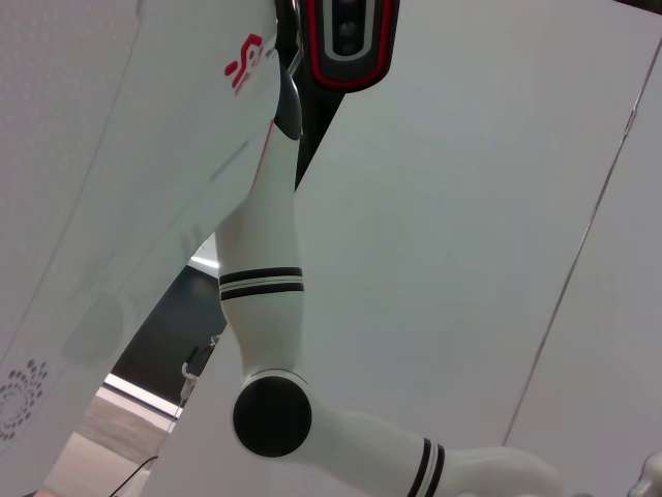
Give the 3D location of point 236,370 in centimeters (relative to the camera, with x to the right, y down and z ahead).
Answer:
(-13.7, 16.1, 84.5)

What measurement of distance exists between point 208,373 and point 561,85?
64.9cm

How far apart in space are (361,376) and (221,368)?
0.621 feet

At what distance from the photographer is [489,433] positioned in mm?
816

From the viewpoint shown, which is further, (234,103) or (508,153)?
(508,153)

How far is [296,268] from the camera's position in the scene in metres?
0.509

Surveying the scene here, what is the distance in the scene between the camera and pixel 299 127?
21.27 inches

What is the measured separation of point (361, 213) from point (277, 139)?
0.405m

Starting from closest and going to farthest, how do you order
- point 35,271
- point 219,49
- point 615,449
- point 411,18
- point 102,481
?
point 35,271
point 219,49
point 615,449
point 411,18
point 102,481

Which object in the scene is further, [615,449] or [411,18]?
[411,18]

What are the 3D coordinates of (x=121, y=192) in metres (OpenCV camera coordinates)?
(-0.089, -0.024, 0.258)

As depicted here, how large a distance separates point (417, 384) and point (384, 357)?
0.183ft

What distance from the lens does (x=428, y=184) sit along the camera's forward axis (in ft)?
2.947

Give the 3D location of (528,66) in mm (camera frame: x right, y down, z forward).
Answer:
(280, -271, 931)

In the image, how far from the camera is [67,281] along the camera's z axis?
0.251 m

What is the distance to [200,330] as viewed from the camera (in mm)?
3974

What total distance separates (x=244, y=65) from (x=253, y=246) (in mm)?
212

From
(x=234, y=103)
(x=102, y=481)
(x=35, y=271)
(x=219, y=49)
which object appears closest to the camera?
(x=35, y=271)

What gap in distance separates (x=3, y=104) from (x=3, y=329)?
86mm

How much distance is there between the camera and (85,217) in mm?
241

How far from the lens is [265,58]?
327 millimetres

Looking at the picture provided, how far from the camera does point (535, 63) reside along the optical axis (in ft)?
3.056

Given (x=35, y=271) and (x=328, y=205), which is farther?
(x=328, y=205)
